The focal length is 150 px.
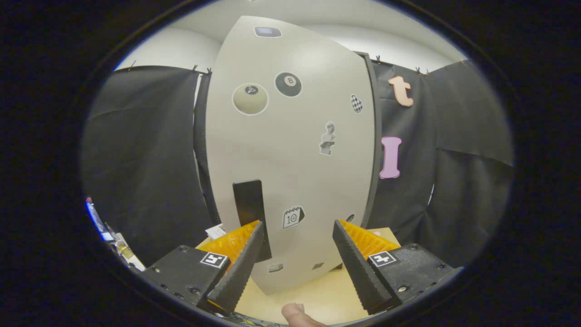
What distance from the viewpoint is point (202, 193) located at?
99.3 centimetres

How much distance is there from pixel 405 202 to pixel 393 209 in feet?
0.375

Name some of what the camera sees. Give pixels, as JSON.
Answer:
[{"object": "shoe cabinet door", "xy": [290, 149]}]

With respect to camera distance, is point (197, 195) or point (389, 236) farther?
point (197, 195)

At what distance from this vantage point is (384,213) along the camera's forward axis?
927 millimetres

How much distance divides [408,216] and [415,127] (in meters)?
0.794

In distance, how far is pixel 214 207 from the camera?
1.015 meters

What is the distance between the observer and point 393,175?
2.777 ft

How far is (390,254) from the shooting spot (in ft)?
0.227

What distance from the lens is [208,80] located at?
88.2 cm

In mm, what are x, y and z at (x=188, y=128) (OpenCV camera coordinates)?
(-784, -346, 860)

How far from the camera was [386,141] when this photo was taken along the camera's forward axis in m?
0.802

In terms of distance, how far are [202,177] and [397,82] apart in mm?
1665

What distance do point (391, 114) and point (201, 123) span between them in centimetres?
134.2

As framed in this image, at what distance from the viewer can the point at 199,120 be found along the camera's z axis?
2.979 feet

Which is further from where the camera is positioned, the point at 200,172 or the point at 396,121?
the point at 200,172

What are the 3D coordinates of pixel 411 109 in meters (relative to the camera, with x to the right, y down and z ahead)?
(0.815, -0.481, 0.709)
